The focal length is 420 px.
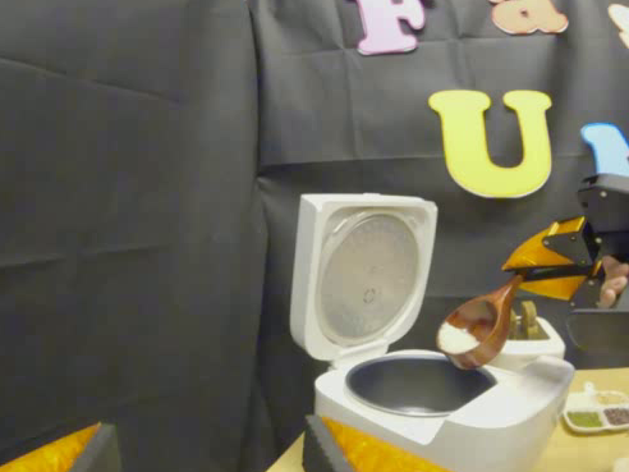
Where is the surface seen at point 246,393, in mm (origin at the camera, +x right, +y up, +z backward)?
(-189, -550, -1163)

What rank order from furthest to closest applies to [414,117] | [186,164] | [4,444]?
[414,117] > [186,164] > [4,444]

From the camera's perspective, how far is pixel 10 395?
53.3cm

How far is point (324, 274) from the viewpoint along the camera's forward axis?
0.56m

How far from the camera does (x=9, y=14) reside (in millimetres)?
520

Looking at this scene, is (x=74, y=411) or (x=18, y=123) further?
(x=74, y=411)

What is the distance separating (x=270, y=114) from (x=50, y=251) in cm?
85.3

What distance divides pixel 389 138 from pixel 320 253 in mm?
702

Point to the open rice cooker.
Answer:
(444, 397)

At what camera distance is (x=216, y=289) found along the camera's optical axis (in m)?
1.06

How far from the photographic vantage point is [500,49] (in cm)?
101.3

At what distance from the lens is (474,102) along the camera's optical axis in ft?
3.39

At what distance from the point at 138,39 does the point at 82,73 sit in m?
0.23

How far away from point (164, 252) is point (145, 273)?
79 millimetres

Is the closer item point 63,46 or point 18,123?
point 18,123

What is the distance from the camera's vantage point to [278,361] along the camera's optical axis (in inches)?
47.03

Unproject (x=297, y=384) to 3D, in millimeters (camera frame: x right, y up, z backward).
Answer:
(-33, -508, -1172)

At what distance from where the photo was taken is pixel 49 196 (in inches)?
25.11
